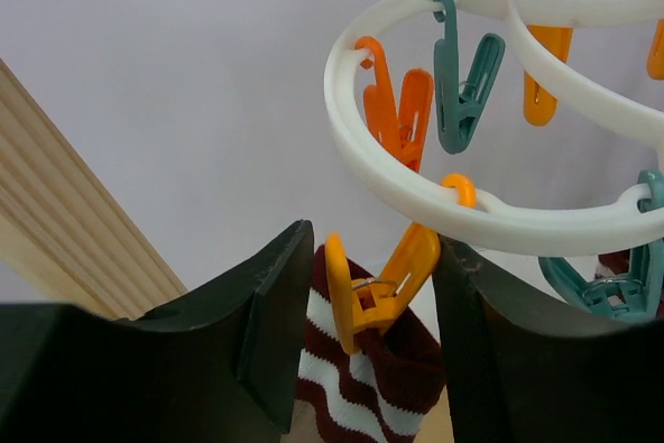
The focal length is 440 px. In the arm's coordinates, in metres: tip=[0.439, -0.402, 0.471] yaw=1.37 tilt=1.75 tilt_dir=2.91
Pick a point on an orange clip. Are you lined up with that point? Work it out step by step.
Orange clip: pixel (372, 302)
Where the gripper would land if lowered vertically: (367, 230)
Error right in the image ≈ -0.002 m
Error up in the image ≈ -0.016 m
Image right, in the arm's axes = (cos(yaw), sin(yaw)) = (cos(1.37), sin(1.37)) = (0.199, 0.980)
Image up, in the arm's axes = (-sin(yaw), cos(yaw)) = (-0.980, 0.199)
Move = error right * image right + error up * image up = -0.002 * (0.199, 0.980) + (-0.016) * (-0.980, 0.199) = (0.015, -0.005) m
Goal = tip + move = (0.439, -0.402) + (0.015, -0.005) = (0.454, -0.407) m
Distance to move = sqrt(0.015^2 + (-0.005)^2) = 0.016 m
Lined up (within 0.02 m)? 0.016 < 0.02, so yes
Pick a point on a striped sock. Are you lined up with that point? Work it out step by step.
Striped sock: pixel (370, 395)
Where the gripper would land if lowered vertically: (367, 230)
Error right in the image ≈ -0.008 m
Error up in the image ≈ -0.029 m
Image right, in the arm's axes = (cos(yaw), sin(yaw)) = (cos(1.37), sin(1.37)) = (0.199, 0.980)
Image up, in the arm's axes = (-sin(yaw), cos(yaw)) = (-0.980, 0.199)
Move = error right * image right + error up * image up = -0.008 * (0.199, 0.980) + (-0.029) * (-0.980, 0.199) = (0.027, -0.014) m
Goal = tip + move = (0.439, -0.402) + (0.027, -0.014) = (0.466, -0.416) m
Distance to move = sqrt(0.027^2 + (-0.014)^2) = 0.030 m
Lined up (within 0.02 m)? 0.030 >= 0.02, so no
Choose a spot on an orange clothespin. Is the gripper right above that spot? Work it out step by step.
Orange clothespin: pixel (556, 42)
Where the gripper would land if lowered vertically: (367, 230)
Error right in the image ≈ 0.080 m
Error up in the image ≈ 0.064 m
Image right, in the arm's axes = (cos(yaw), sin(yaw)) = (cos(1.37), sin(1.37)) = (0.199, 0.980)
Image up, in the arm's axes = (-sin(yaw), cos(yaw)) = (-0.980, 0.199)
Move = error right * image right + error up * image up = 0.080 * (0.199, 0.980) + 0.064 * (-0.980, 0.199) = (-0.047, 0.091) m
Goal = tip + move = (0.439, -0.402) + (-0.047, 0.091) = (0.392, -0.311) m
Distance to move = sqrt((-0.047)^2 + 0.091^2) = 0.102 m
Lined up (within 0.02 m)? 0.102 >= 0.02, so no
